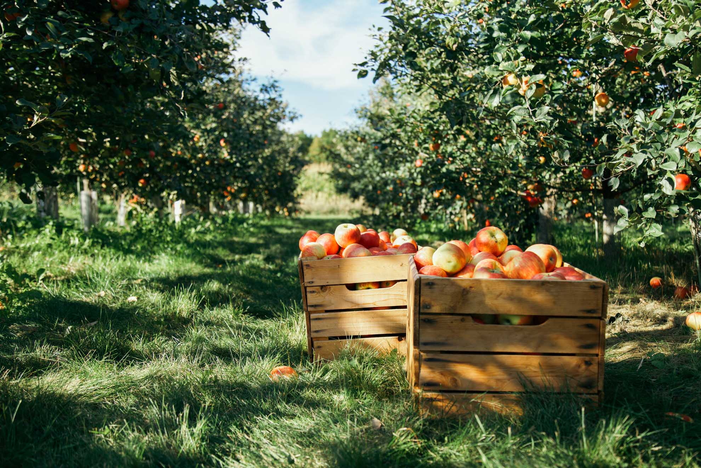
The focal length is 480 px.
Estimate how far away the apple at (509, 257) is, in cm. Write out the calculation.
Endpoints: (502, 265), (520, 250)
Actual size ≈ 11.7 cm
Apparent size = sqrt((520 - 502)^2 + (265 - 250)^2) = 23 px
Distance from the camera = focal length * actual size / apparent size = 480 * 11.7 / 23 = 244.2 cm
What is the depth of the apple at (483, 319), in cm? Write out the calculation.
Endpoints: (472, 318), (497, 319)
Actual size ≈ 11.2 cm
Apparent size = sqrt((497 - 472)^2 + (319 - 318)^2) = 25 px
Distance from the camera = focal length * actual size / apparent size = 480 * 11.2 / 25 = 215.0 cm
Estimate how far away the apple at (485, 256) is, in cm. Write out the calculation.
Endpoints: (469, 262), (496, 256)
Actual size ≈ 13.8 cm
Apparent size = sqrt((496 - 469)^2 + (262 - 256)^2) = 28 px
Distance from the camera = focal length * actual size / apparent size = 480 * 13.8 / 28 = 236.6 cm
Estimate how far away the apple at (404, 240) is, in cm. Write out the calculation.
Endpoints: (392, 244), (417, 245)
Actual size ≈ 16.9 cm
Apparent size = sqrt((417 - 392)^2 + (245 - 244)^2) = 25 px
Distance from the camera = focal length * actual size / apparent size = 480 * 16.9 / 25 = 324.5 cm
